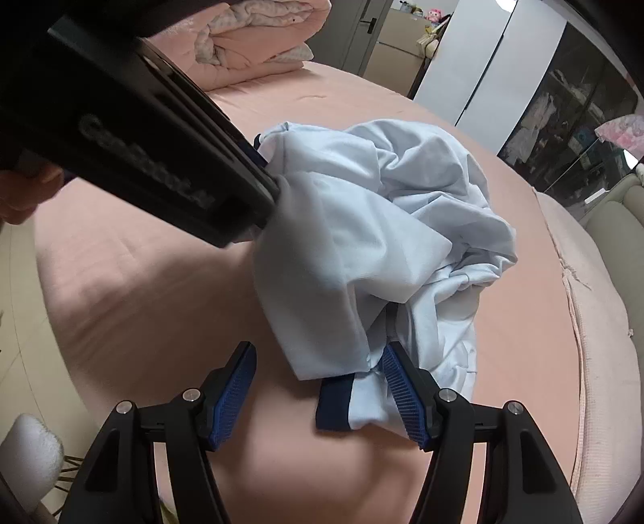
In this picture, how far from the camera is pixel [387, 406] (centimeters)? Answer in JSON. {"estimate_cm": 11.7}
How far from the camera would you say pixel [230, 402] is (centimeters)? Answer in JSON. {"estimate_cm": 7.9}
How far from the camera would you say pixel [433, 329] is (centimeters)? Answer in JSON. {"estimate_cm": 11.7}
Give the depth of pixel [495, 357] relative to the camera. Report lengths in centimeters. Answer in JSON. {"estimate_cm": 19.5}
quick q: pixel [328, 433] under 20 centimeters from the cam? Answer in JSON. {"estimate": true}
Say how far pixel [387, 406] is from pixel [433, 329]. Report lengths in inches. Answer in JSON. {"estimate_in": 1.9}
